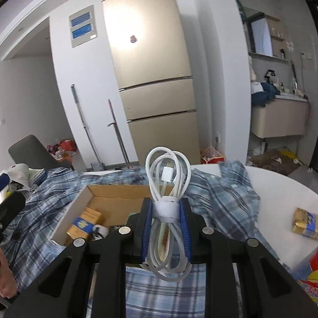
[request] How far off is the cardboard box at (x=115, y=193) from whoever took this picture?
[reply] 35.5 cm
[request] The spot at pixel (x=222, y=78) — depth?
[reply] 97.7 cm
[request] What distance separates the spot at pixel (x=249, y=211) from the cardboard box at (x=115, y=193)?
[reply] 30.0 cm
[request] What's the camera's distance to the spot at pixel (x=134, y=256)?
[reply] 6.2 cm
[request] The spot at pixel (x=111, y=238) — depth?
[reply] 7.0 cm
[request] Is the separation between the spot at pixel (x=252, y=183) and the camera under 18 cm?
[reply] no
